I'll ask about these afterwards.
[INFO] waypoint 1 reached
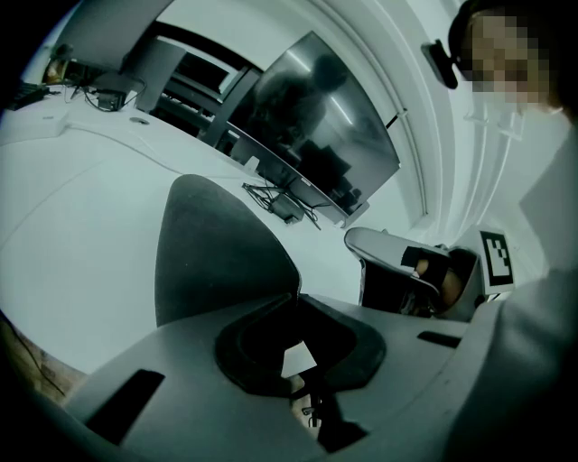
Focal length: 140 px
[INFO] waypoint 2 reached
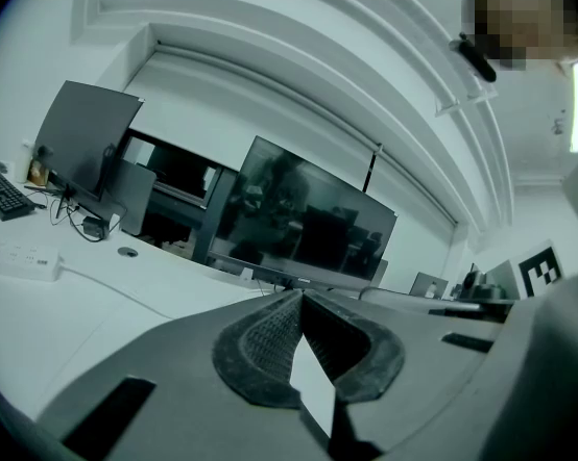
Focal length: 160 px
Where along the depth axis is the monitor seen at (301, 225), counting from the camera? approximately 18.0 inches
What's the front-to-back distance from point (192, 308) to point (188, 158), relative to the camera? approximately 16.2 inches
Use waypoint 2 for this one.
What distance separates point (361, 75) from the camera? approximately 23.3 inches
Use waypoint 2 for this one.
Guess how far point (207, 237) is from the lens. approximately 31.1 inches
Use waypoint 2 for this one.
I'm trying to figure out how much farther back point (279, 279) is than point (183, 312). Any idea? approximately 12.2 inches
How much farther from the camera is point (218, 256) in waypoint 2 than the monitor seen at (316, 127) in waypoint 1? 3.4 inches
